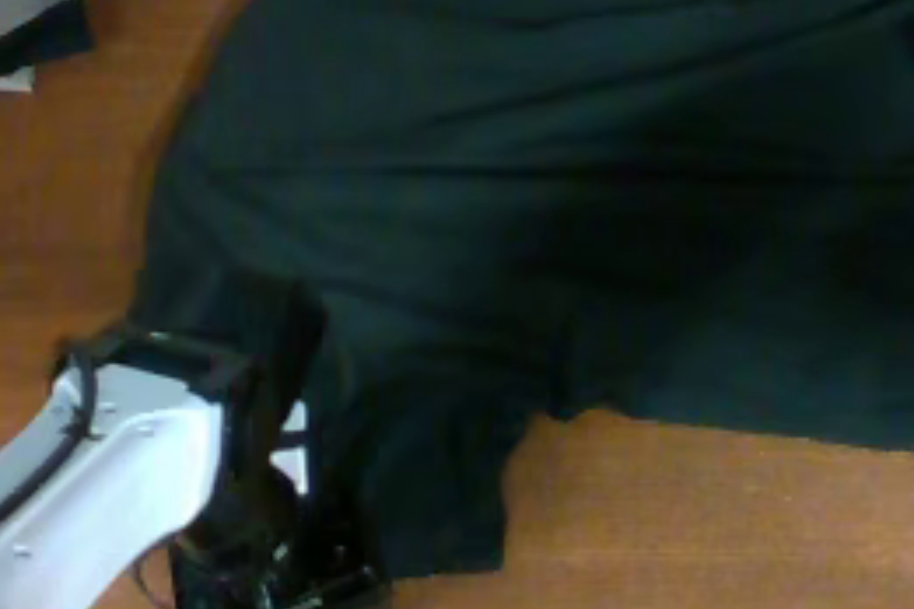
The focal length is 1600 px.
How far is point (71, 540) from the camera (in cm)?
52.2
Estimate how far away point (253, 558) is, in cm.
74.6
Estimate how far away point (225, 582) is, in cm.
75.8
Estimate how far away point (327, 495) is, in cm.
80.9
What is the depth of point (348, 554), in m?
0.785
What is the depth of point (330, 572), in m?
0.781
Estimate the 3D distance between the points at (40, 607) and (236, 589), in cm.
27.7
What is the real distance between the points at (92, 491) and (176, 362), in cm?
10.7
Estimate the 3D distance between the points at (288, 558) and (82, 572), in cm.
23.6
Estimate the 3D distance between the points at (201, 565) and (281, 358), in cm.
10.3
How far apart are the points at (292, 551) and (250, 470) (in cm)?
10.9
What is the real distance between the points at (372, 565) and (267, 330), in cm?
13.3
